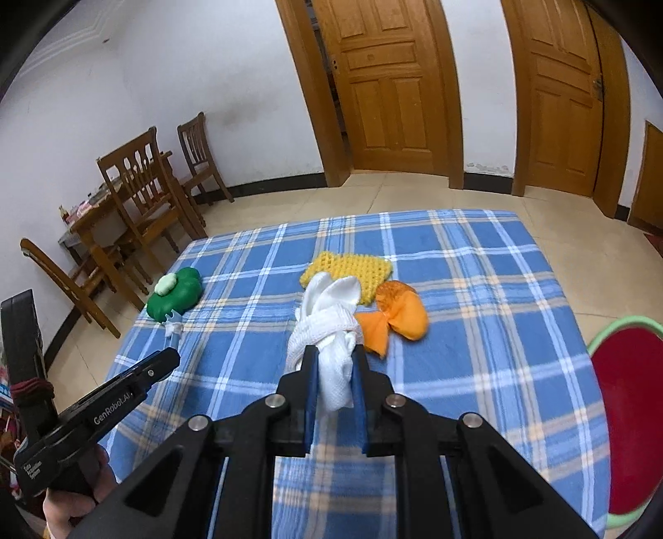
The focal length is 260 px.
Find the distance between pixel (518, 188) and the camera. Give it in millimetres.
1245 mm
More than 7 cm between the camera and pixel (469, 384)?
Yes
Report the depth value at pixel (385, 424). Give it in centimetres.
6.9 cm
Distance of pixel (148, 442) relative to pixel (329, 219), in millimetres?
368 mm
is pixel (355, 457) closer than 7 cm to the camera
No
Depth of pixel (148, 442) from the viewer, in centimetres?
16.9 cm
